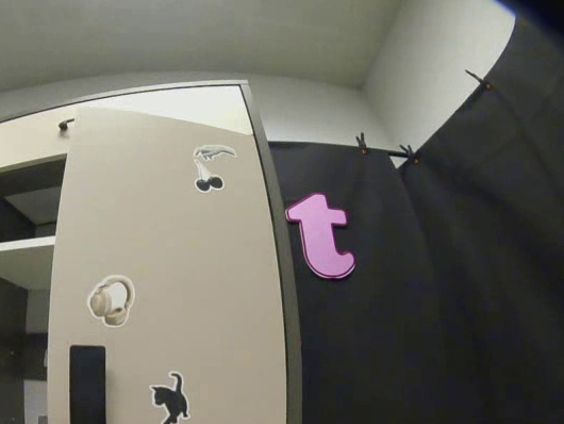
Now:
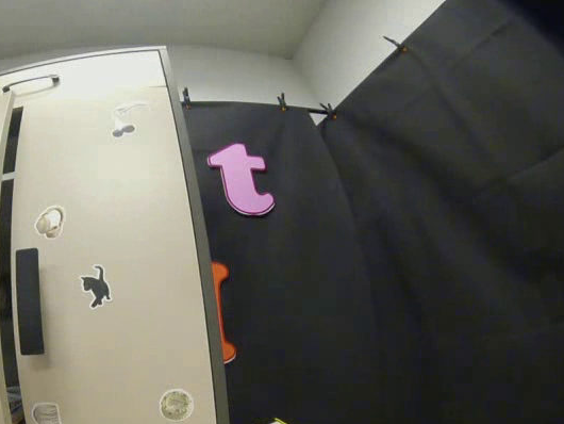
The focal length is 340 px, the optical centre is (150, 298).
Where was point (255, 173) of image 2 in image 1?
[336, 228]
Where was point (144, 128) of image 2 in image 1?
[229, 180]
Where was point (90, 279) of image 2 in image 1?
[164, 391]
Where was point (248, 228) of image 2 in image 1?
[326, 293]
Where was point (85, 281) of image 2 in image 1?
[157, 393]
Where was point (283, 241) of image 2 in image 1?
[362, 308]
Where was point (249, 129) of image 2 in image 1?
[328, 175]
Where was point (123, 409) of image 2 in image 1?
out of view
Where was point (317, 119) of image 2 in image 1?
[397, 163]
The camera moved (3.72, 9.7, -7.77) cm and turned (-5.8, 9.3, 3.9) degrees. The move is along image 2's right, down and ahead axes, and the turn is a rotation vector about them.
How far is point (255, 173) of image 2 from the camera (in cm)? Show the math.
Same point in image 1: (336, 228)
Lens distortion: too large to triangulate
Depth by eye ≈ 100.2 cm
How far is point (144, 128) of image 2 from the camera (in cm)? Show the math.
Same point in image 1: (229, 180)
Lens distortion: too large to triangulate
Depth by eye ≈ 50.0 cm
